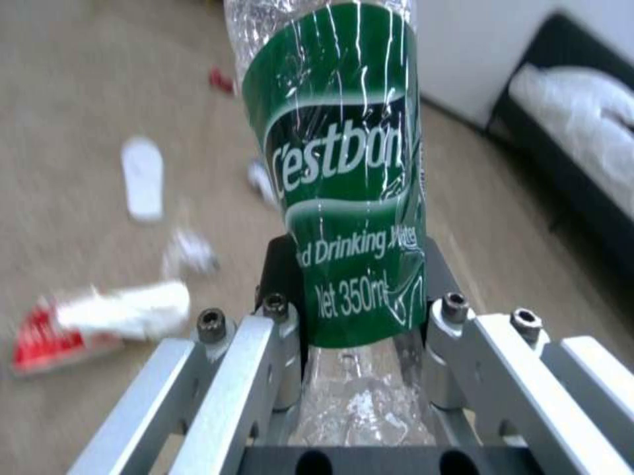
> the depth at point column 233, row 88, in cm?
142.7
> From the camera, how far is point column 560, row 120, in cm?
211.6
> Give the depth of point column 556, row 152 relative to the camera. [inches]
86.1
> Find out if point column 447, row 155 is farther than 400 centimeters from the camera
No
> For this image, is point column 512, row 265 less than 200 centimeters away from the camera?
Yes
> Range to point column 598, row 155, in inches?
73.0
